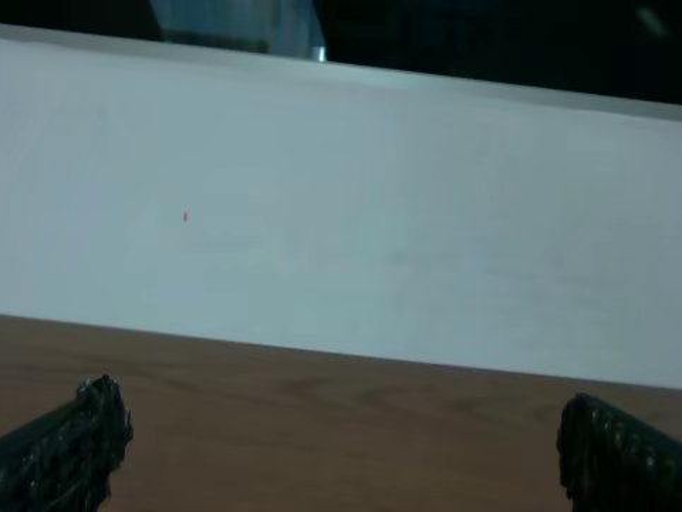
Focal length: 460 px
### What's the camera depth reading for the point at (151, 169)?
around 58.8 cm

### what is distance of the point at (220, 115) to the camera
around 57.0 cm

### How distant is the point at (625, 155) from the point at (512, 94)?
around 16.5 cm

